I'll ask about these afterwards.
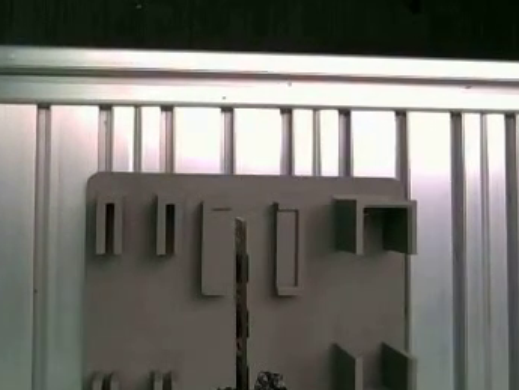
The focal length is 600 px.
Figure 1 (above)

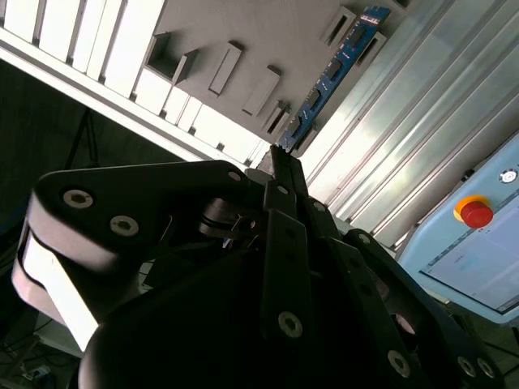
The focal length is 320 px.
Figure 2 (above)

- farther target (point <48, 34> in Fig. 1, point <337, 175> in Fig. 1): point <48, 34> in Fig. 1
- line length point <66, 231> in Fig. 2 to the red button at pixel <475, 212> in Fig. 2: 38.8 centimeters
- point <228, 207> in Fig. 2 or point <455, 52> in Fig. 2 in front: point <228, 207> in Fig. 2
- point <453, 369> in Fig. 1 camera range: 41.7 centimeters
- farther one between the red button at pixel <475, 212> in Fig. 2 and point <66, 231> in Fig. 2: the red button at pixel <475, 212> in Fig. 2
